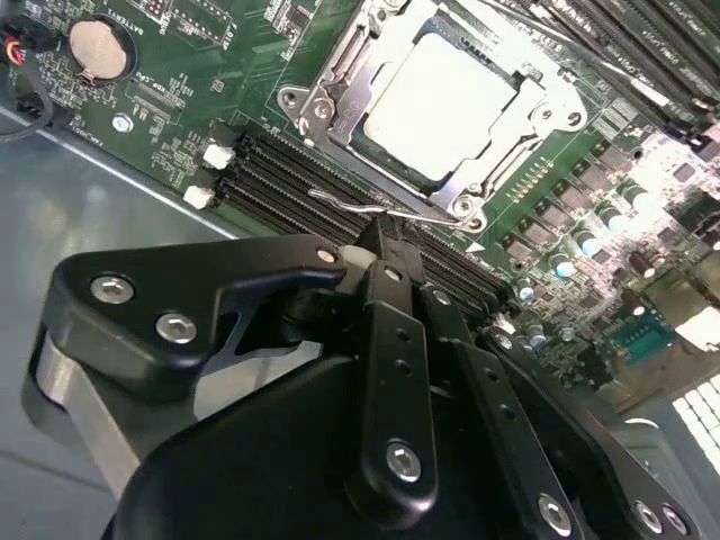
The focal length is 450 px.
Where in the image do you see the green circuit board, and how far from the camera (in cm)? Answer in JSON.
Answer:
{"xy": [170, 101], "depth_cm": 17.3}

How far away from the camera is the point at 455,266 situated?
205mm

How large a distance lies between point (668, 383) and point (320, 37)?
0.214 m

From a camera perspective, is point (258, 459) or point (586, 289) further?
point (586, 289)

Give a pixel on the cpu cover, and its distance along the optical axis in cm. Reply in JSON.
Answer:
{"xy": [351, 70], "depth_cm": 15.8}

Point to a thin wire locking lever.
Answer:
(339,201)

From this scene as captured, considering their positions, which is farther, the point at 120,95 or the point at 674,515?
the point at 120,95

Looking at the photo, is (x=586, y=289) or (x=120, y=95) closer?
(x=120, y=95)

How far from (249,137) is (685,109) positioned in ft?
0.529

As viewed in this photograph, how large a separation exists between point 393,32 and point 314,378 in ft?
0.407

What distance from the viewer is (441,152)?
0.172m

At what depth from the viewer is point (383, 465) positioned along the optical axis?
61 millimetres

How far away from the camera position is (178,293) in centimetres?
7.7

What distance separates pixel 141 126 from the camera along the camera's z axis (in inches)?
7.07

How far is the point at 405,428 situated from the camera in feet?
0.225

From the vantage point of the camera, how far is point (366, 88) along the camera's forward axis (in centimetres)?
16.1

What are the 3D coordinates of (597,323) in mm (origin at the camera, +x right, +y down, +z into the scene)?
(121, 28, 224)

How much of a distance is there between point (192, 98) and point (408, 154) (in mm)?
87

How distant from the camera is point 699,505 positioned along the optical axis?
17.0 cm

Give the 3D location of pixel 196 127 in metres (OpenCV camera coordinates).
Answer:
(-0.065, -0.057, 0.179)
